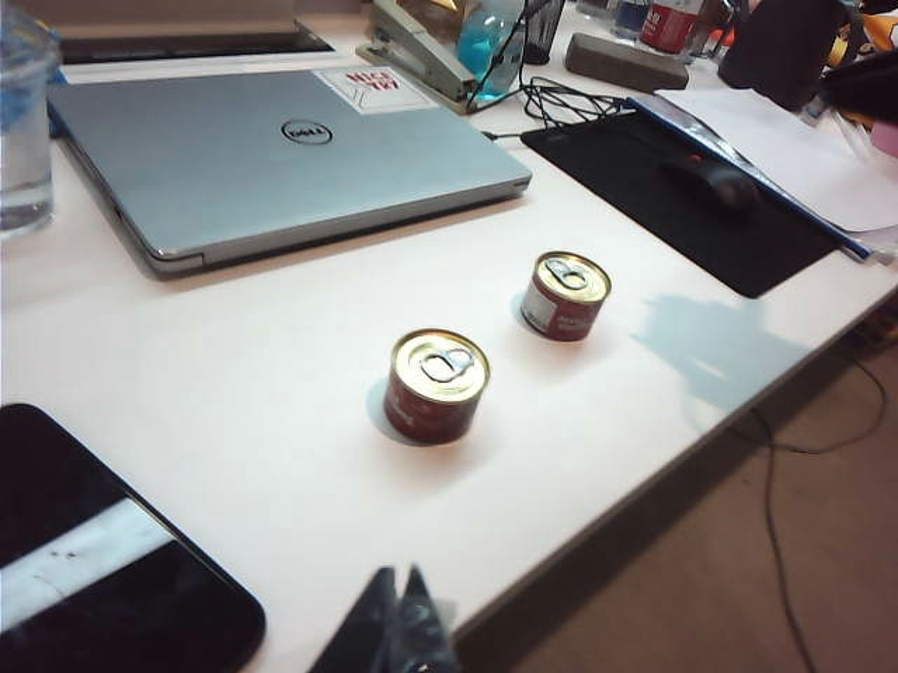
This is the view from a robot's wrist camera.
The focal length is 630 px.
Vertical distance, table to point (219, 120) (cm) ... 2.1
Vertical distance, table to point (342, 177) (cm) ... 2.2
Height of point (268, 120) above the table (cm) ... 2.1
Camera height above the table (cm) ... 27.6
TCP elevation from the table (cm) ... 18.4
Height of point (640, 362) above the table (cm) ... 0.0
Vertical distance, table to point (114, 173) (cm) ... 2.1
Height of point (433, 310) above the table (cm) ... 0.0
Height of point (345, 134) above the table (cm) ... 2.2
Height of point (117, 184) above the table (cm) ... 2.2
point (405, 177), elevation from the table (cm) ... 2.2
